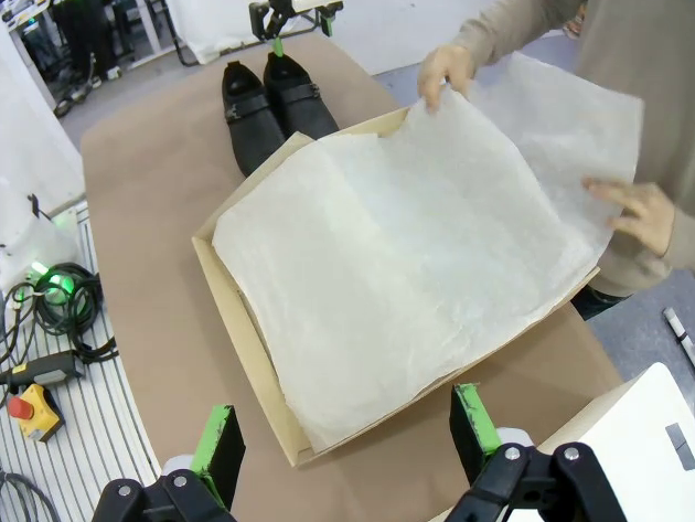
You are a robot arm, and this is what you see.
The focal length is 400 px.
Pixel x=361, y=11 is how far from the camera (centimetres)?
182.7 cm.

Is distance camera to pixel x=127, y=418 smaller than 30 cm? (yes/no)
No.

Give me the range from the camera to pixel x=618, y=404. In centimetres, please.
30.9 cm.

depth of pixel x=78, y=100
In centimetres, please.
213.8 cm.

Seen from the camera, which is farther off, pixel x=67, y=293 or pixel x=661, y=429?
Pixel x=67, y=293.

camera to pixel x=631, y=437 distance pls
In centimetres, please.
29.4 cm.

